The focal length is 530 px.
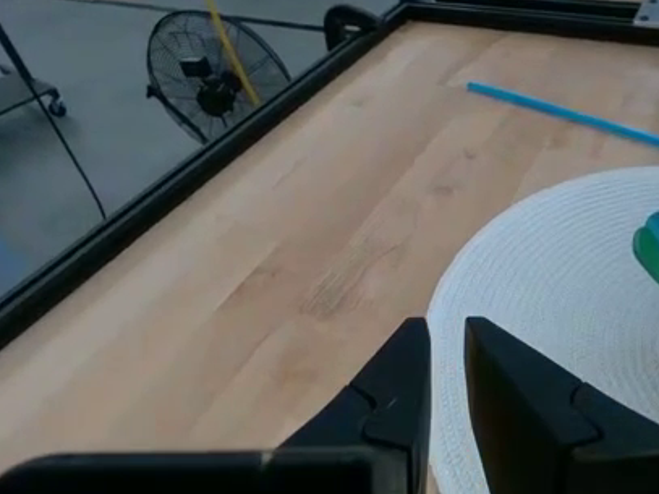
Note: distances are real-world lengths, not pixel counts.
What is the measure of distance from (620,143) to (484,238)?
16.9cm

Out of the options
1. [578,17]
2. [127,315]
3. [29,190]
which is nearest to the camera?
[127,315]

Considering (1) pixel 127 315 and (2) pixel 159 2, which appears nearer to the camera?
(1) pixel 127 315

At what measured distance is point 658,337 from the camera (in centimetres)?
27.6

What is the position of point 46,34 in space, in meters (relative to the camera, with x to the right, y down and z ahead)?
(-1.841, -1.392, 3.653)

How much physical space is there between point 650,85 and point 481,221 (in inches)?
10.22

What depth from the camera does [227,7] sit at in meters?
3.556

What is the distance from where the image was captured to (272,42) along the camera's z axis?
3.078m

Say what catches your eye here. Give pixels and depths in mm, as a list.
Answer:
- thin blue stick (599, 122): 438 mm

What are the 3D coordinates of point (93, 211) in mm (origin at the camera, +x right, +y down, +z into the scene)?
(-856, -131, 2029)

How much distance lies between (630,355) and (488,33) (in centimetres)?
47.1

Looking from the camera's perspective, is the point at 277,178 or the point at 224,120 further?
the point at 224,120

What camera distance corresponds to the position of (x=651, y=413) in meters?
0.247

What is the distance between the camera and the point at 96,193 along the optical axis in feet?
6.903

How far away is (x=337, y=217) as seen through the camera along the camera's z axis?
40.9 cm

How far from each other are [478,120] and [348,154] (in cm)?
12.7

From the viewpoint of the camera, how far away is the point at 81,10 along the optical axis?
3.956 meters

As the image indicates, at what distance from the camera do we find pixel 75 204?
2077mm
